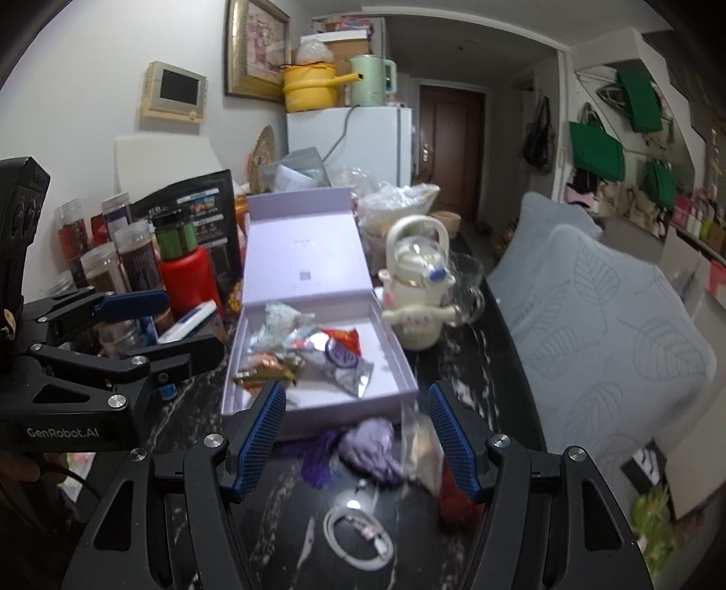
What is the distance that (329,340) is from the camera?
1.186 feet

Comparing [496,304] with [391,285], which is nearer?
[391,285]

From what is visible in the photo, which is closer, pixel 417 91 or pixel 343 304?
pixel 343 304

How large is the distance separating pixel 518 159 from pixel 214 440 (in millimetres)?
3240

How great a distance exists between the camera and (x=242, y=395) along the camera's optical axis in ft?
1.14

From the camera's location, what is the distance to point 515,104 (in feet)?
6.87

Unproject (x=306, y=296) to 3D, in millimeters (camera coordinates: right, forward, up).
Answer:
(-84, 456, 22)

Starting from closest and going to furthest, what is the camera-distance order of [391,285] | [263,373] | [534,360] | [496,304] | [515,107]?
[263,373] < [391,285] < [534,360] < [496,304] < [515,107]

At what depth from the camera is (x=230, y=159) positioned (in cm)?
76.2

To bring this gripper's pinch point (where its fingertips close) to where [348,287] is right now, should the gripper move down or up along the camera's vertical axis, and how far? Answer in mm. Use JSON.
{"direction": "up", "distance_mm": 75}

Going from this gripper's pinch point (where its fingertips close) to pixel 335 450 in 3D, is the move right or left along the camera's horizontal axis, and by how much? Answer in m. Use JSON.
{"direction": "left", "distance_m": 0.026}

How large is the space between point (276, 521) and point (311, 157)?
742 millimetres

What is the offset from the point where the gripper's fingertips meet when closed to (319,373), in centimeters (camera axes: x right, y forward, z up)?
(-5.5, 26.0, -5.4)

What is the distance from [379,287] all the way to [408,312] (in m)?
0.23

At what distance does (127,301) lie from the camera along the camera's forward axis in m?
0.14

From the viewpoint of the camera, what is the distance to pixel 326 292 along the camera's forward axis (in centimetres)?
46.2

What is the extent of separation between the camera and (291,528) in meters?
0.21

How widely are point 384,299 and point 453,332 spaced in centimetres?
15.7

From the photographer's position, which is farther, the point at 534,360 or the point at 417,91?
the point at 417,91

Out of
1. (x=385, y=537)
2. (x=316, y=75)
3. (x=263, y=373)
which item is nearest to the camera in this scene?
(x=385, y=537)

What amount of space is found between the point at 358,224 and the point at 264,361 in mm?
375

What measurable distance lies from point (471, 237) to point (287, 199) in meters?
3.12

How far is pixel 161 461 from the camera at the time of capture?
64mm

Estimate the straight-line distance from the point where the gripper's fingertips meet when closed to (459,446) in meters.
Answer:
0.06

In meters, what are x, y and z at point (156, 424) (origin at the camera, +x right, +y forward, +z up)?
(-0.284, 0.295, -0.161)

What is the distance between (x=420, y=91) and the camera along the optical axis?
2.85m

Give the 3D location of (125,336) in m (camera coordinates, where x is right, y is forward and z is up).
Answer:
(-0.325, 0.291, -0.038)
